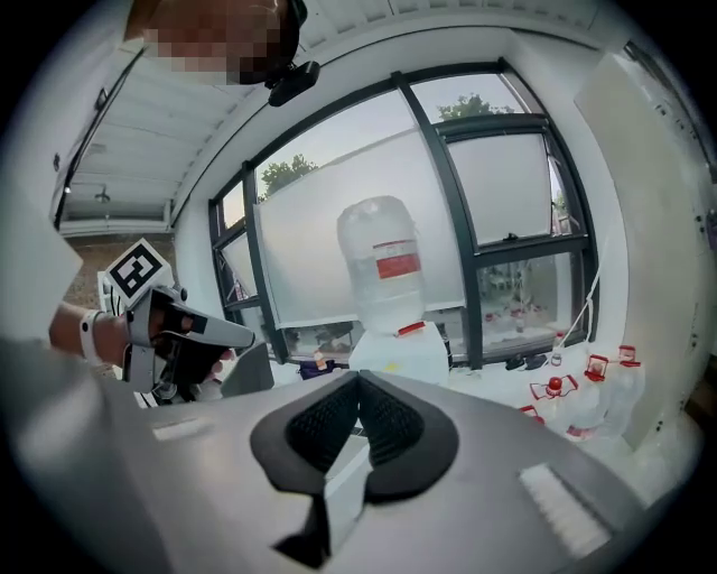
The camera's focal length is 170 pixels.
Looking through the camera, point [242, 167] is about 5 feet away.
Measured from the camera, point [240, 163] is 5 feet away.
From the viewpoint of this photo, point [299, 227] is 4 feet away.
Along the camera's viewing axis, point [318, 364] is 4 feet out.
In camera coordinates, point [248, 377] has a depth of 3 feet.
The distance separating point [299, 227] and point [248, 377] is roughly 4 feet.
